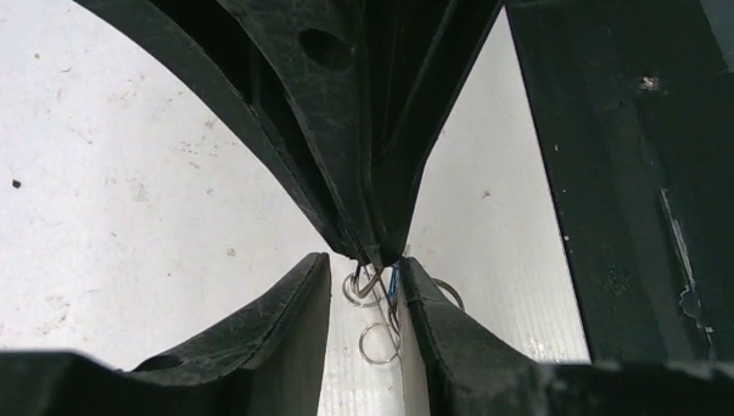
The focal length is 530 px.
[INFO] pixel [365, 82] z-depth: 0.083 m
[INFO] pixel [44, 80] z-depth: 0.378 m
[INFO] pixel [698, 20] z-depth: 0.338 m
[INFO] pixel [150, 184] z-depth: 0.339 m
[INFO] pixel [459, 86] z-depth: 0.129 m
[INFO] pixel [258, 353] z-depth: 0.080 m
